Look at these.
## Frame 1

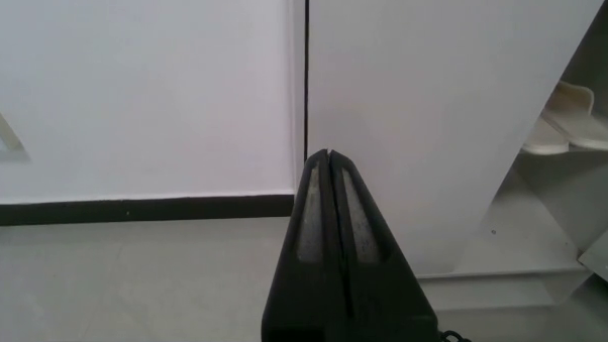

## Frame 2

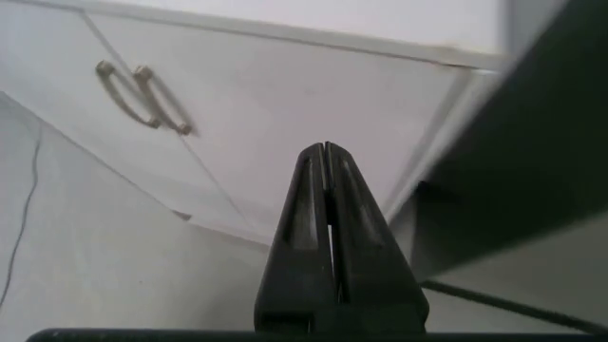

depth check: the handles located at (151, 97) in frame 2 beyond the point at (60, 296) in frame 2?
No.
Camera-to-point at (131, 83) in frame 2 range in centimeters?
30.9
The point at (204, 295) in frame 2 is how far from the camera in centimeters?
105.0
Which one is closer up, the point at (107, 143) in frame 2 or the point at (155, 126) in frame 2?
point at (155, 126) in frame 2
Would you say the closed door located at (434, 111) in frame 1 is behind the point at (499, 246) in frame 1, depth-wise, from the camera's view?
No.
